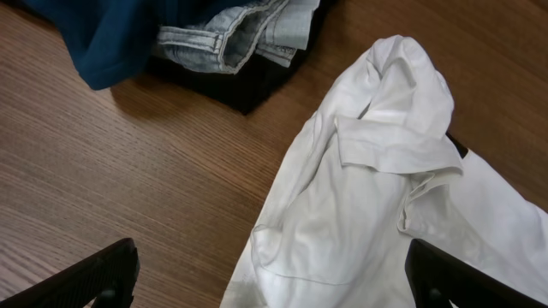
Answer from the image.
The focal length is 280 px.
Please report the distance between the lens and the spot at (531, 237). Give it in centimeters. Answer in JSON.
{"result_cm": 27.3}
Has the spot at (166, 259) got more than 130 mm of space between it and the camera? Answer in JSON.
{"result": true}
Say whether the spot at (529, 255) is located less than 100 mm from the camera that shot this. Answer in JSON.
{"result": false}
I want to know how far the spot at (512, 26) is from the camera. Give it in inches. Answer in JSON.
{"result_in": 13.1}
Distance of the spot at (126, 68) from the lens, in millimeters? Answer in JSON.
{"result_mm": 174}
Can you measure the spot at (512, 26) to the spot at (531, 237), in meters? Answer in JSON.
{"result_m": 0.247}
